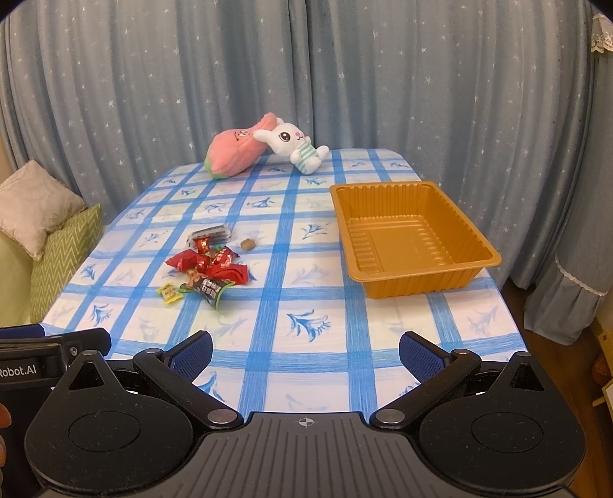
- Depth to the spot at column 151, row 41, please. (Unit: centimetres)
- The depth is 65.8 cm.
- Estimate the camera's range to the spot at column 237, row 148. (Unit: centimetres)
- Estimated at 70.1 cm.
- How far away does the spot at column 189, row 51 sit from the point where this was shot, in centimetres?
- Maybe 71.7 cm.
